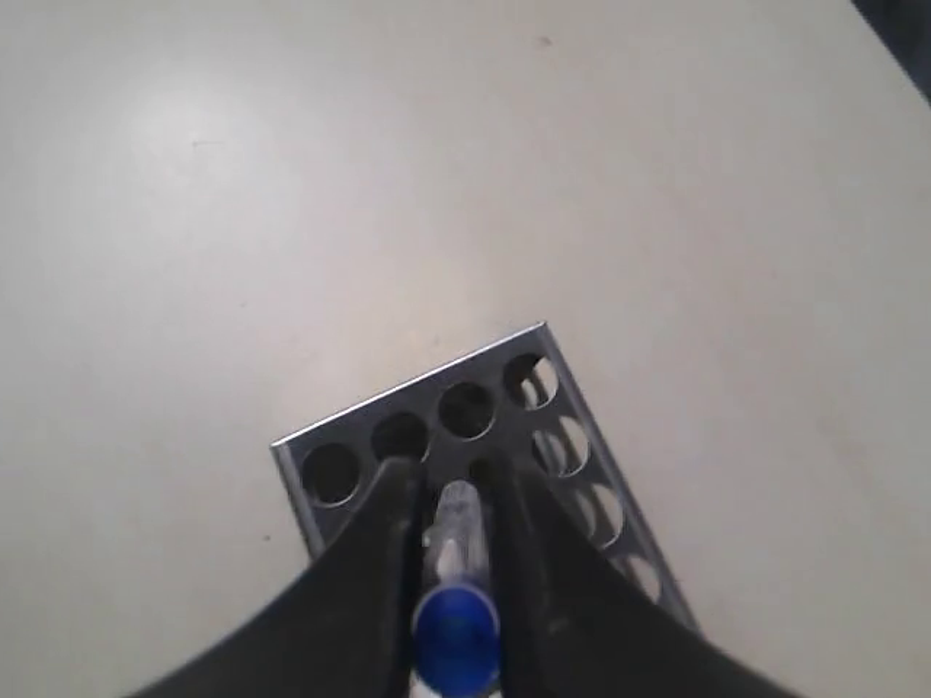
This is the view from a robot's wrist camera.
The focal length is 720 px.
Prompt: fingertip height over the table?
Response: I'd estimate 21.7 centimeters.

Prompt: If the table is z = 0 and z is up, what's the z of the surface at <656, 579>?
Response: Its height is 8.3 centimeters.

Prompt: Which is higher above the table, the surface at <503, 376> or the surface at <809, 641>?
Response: It's the surface at <503, 376>.

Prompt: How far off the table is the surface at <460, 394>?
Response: It's 8.4 centimeters up.

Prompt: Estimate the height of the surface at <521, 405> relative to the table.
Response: It's 8.0 centimeters up.

